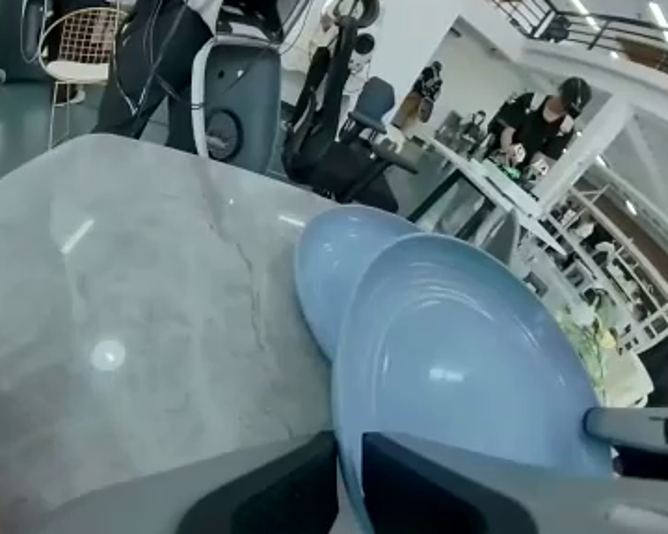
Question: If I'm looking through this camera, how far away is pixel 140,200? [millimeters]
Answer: 231 mm from the camera.

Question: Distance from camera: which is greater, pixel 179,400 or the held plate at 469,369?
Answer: The held plate at 469,369 is farther.

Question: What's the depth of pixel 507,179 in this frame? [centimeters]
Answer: That's 119.1 cm.

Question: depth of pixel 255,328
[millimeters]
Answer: Somewhere near 195 mm.

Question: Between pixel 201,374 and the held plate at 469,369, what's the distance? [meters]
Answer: 0.174 m or so.

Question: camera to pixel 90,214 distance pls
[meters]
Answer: Approximately 0.195 m.

